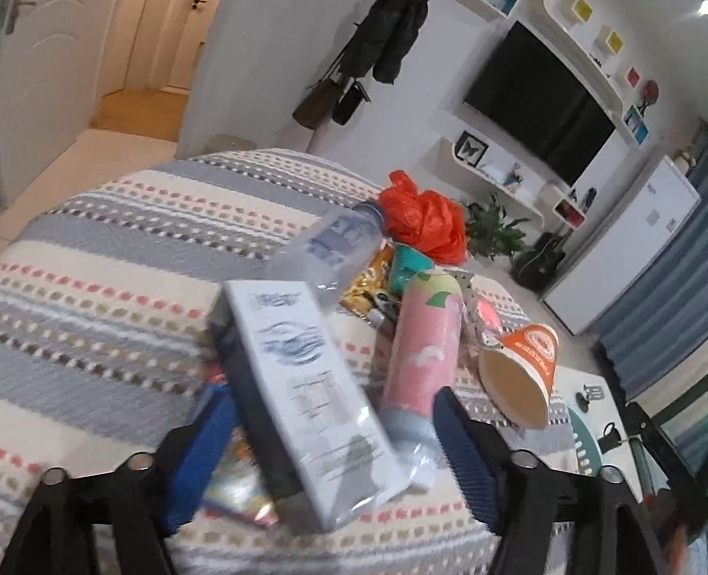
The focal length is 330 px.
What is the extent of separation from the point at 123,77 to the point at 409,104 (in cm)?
255.7

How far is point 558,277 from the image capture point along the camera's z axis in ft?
7.931

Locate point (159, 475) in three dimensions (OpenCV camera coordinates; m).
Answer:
(-0.046, 0.044, 0.058)

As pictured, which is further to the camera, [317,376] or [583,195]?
[583,195]

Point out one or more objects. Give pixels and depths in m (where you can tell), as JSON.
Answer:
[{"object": "striped tablecloth", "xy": [109, 288], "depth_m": 0.177}, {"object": "clear plastic bottle", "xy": [334, 245]}, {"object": "orange paper cup", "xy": [528, 363], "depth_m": 0.262}, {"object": "pink tube", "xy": [423, 352], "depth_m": 0.206}, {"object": "red plastic bag", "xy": [423, 218], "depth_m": 0.361}]

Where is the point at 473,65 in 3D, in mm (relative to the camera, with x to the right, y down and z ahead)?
(657, -1209, 1403)

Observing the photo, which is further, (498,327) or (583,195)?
(583,195)

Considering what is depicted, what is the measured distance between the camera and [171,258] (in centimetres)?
21.8

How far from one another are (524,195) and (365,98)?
1.351 meters

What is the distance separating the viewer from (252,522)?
125 millimetres

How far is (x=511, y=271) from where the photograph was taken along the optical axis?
8.154ft

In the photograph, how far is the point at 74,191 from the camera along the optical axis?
1.101m

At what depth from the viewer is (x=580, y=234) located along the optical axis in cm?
230.0

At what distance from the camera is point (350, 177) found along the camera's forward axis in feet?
1.466

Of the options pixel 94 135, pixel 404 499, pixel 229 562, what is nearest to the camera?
pixel 229 562

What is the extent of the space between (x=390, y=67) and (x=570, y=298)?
2225mm

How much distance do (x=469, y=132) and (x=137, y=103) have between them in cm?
247.7

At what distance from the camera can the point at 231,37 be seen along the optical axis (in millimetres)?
1189
